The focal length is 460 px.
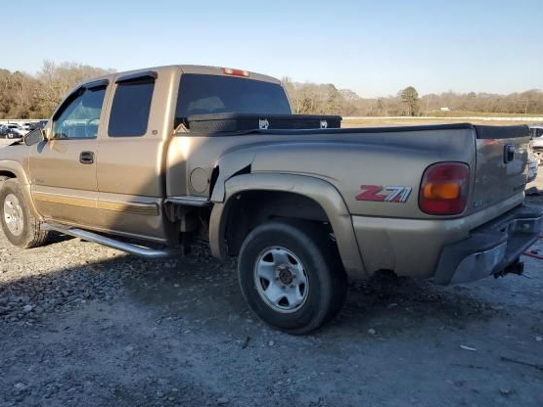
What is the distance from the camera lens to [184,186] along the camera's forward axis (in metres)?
3.89

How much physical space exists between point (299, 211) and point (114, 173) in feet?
6.37

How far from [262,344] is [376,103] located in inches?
2676

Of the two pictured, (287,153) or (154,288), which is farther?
(154,288)

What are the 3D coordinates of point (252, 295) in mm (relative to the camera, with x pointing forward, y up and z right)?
(3496, -706, -143)

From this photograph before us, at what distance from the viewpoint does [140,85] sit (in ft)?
14.1

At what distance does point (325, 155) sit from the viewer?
301cm

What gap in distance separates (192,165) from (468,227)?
2.15 meters

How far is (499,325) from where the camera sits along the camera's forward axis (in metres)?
3.62

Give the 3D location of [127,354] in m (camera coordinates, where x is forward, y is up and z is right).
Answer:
(3.15, -1.05, -1.00)

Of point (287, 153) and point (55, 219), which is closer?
point (287, 153)

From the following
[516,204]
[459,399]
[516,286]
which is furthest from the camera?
[516,286]

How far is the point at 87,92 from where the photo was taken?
191 inches

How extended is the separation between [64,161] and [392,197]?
3.63 meters

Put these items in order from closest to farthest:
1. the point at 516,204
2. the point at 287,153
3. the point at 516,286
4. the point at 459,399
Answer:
the point at 459,399 → the point at 287,153 → the point at 516,204 → the point at 516,286

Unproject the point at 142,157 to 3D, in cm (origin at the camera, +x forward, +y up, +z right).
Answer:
(403, 41, -114)

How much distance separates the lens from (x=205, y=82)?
4.38 m

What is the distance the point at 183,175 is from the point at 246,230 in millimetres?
716

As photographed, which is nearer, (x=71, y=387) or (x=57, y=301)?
(x=71, y=387)

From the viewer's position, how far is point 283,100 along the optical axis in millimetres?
5345

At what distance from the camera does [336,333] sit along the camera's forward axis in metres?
3.46

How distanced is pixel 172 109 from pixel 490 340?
3123 millimetres

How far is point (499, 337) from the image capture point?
3.42 metres
